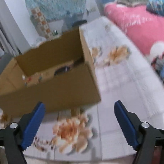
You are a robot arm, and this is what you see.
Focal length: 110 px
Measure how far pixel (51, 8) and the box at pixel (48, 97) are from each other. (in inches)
86.6 in.
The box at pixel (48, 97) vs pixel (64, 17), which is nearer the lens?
The box at pixel (48, 97).
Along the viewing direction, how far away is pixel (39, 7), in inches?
67.7 in.
